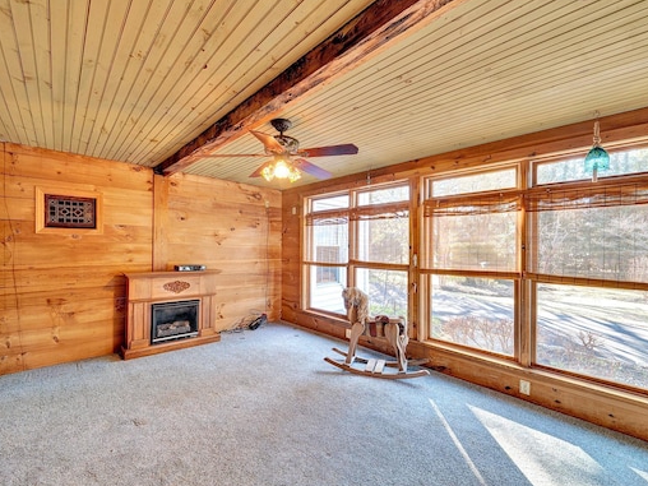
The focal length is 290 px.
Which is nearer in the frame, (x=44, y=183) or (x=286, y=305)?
(x=44, y=183)

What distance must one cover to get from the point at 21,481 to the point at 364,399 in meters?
2.38

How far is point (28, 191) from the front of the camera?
126 inches

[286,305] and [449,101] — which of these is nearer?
[449,101]

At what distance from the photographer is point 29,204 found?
10.5 ft

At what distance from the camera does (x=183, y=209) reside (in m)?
4.35

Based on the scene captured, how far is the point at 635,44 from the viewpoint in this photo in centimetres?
154

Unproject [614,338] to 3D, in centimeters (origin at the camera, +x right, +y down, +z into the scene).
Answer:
(239, 79, 250)

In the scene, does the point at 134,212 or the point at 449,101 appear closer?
the point at 449,101

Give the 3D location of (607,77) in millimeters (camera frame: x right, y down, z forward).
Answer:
(1751, -1027, 1851)

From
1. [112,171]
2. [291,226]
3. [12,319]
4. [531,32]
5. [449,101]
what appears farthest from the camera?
[291,226]

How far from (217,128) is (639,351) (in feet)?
12.7

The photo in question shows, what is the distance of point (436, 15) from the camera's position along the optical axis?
4.02 ft

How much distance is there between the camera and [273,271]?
539cm

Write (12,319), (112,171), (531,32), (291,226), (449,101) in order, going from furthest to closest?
(291,226)
(112,171)
(12,319)
(449,101)
(531,32)

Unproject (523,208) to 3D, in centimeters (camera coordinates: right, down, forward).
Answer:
(189, -33, 284)

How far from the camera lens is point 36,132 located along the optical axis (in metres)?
2.77

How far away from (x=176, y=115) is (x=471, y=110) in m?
2.38

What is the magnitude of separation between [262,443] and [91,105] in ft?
9.35

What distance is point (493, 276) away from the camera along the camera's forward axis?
3.06 meters

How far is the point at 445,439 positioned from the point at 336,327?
95.1 inches

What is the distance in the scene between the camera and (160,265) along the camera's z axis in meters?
4.12

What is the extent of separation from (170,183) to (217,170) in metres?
0.73
